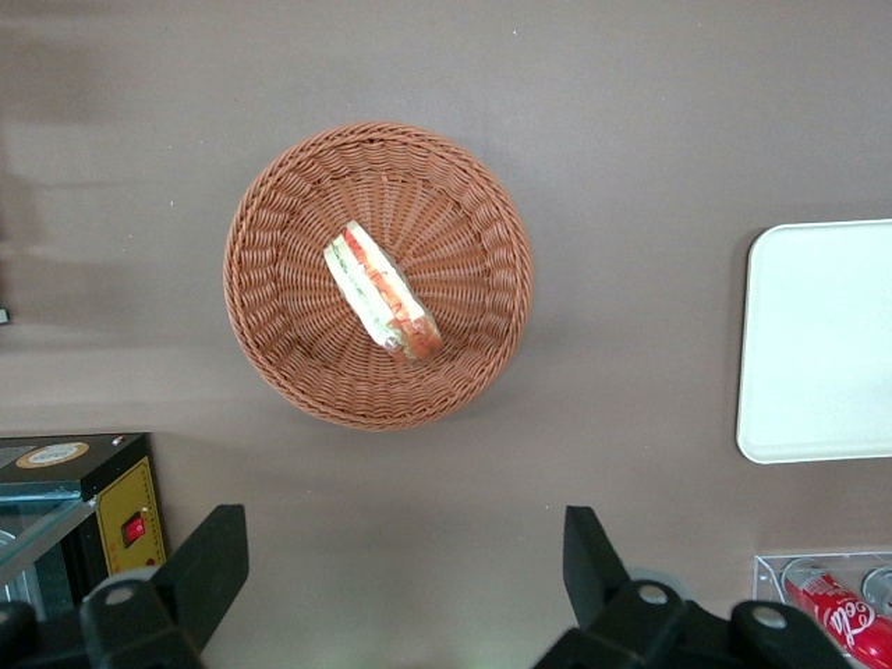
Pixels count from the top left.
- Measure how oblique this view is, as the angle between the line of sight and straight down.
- approximately 12 deg
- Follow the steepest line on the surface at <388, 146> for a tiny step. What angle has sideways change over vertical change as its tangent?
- approximately 41 deg
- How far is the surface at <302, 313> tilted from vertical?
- approximately 77 deg
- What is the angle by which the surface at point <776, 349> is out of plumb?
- approximately 90 deg
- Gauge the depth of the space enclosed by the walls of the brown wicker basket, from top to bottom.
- approximately 5.1 centimeters
